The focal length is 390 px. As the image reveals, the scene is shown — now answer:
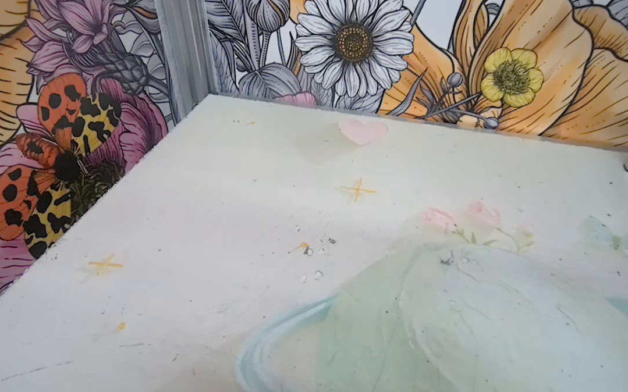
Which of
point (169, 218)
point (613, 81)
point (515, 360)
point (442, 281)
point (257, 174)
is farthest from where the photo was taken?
point (613, 81)

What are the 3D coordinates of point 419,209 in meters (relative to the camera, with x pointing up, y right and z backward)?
(-0.010, 0.084, -0.313)

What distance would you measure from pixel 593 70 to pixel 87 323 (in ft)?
1.550

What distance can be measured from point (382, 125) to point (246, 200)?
0.172 meters

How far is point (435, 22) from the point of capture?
399 mm

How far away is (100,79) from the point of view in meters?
0.369

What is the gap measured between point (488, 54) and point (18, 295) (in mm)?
440

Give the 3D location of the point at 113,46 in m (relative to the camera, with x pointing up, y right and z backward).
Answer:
(0.132, -0.190, -0.378)

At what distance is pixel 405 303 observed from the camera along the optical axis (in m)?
0.245

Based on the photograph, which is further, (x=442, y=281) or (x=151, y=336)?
(x=442, y=281)

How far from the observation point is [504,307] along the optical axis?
0.797 ft

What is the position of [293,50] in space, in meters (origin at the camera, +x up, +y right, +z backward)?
(0.157, -0.024, -0.458)

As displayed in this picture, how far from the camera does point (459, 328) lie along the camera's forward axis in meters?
0.232

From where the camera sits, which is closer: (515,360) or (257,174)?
(515,360)

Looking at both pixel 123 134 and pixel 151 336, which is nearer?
pixel 151 336

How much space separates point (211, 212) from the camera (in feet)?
1.019

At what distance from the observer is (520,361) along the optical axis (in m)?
0.216

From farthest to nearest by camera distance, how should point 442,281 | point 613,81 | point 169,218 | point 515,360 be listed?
point 613,81
point 169,218
point 442,281
point 515,360

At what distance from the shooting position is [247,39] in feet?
1.532

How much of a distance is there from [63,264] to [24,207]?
7.8 centimetres

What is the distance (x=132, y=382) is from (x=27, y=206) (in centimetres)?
18.6

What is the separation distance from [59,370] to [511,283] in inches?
10.85

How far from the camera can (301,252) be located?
0.279 meters
